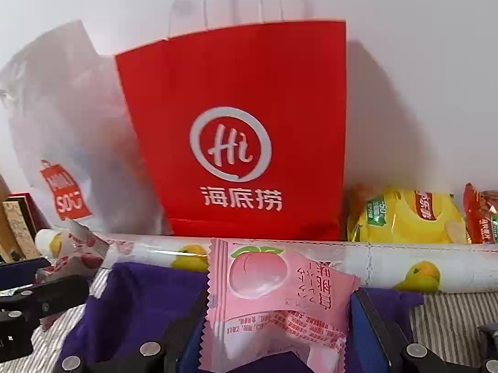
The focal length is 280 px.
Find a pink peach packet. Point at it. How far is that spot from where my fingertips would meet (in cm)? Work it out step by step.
Where the fingertips would meet: at (286, 300), depth ≈ 12.9 cm
Pink peach packet: at (274, 300), depth ≈ 9.5 cm
Forward = object depth − fingertip depth = 9.5 − 12.9 = -3.4 cm
Right of the fingertips ≈ -0.5 cm
Down from the fingertips ≈ -0.9 cm
Straight-line distance = √(forward² + right² + down²) = √((-3.4)² + (-0.5)² + (-0.9)²) = 3.6 cm
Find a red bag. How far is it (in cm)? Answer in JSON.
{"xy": [238, 114], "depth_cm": 24.2}
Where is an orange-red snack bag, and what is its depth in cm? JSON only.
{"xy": [497, 216], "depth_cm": 32.3}
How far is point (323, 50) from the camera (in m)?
0.196
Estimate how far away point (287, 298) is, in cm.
9.6
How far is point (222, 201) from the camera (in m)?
0.317
